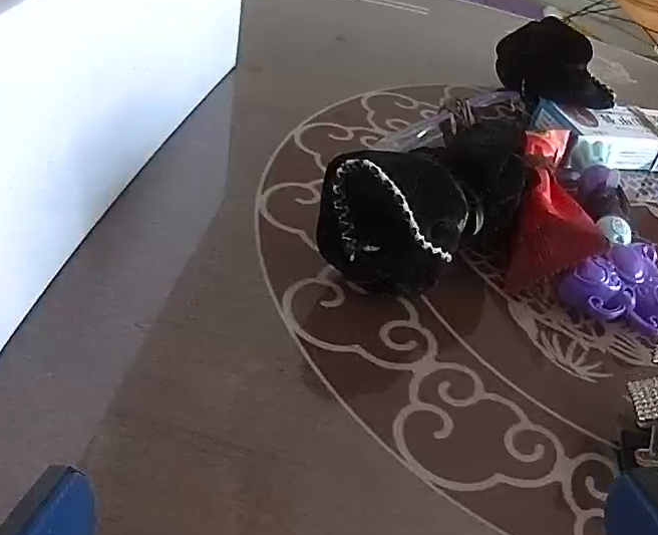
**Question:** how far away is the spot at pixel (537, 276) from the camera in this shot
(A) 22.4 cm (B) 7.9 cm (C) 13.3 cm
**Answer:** (A) 22.4 cm

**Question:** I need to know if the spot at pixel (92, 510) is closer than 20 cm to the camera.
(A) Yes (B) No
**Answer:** (A) Yes

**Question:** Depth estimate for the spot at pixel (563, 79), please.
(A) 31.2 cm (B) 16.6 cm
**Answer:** (A) 31.2 cm

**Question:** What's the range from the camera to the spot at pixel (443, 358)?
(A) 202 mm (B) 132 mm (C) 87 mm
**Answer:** (A) 202 mm

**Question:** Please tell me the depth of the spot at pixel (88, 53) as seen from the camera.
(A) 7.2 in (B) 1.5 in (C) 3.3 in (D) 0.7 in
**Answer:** (A) 7.2 in

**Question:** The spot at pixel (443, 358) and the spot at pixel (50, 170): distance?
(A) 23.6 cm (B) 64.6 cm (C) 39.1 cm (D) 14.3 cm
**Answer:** (D) 14.3 cm

